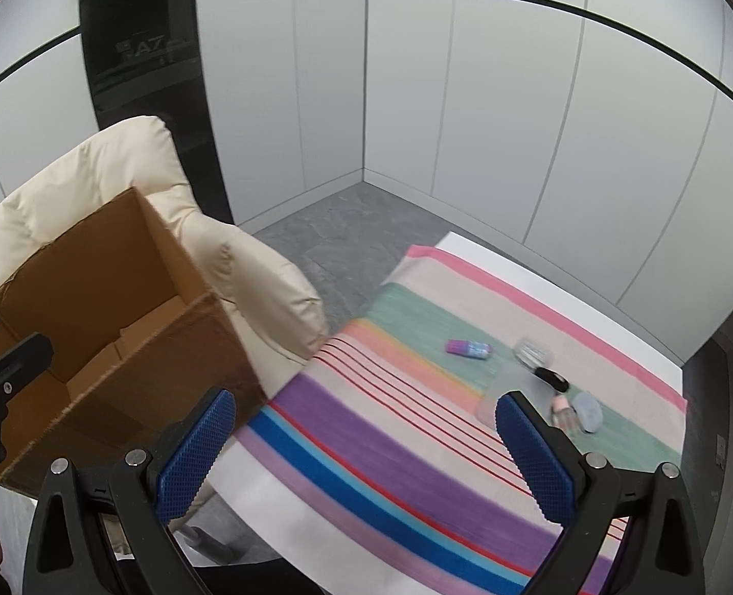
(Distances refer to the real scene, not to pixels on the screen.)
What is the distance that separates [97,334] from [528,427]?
557mm

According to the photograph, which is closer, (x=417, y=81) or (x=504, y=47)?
(x=504, y=47)

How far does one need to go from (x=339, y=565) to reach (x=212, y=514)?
56.6cm

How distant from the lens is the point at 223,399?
9.8cm

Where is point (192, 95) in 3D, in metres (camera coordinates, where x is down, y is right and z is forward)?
(-0.650, -0.552, 0.741)

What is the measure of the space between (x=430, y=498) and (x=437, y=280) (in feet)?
1.004

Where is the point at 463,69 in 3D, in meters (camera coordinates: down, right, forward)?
(-0.826, 0.354, 0.880)

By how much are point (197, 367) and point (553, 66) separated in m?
1.155

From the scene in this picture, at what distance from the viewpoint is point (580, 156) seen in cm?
77.5

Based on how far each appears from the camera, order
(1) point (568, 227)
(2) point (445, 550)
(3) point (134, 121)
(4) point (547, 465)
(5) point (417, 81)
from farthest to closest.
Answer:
(5) point (417, 81) > (1) point (568, 227) > (3) point (134, 121) > (2) point (445, 550) > (4) point (547, 465)

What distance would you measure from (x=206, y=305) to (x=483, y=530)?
328 mm

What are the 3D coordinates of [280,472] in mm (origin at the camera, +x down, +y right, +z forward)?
(178, -87, 277)

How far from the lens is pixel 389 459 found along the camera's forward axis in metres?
0.291

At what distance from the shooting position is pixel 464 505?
25.5cm

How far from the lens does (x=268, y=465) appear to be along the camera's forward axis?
0.918ft

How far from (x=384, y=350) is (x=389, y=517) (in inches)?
7.74

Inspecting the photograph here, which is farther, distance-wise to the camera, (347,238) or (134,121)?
(347,238)

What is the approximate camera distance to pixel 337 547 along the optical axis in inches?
8.95

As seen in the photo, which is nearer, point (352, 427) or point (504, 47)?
point (352, 427)

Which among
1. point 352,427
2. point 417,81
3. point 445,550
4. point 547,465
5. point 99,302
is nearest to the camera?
point 547,465

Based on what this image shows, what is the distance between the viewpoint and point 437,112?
107.4 centimetres

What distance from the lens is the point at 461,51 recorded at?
83.8 cm

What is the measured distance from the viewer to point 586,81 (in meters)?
0.610
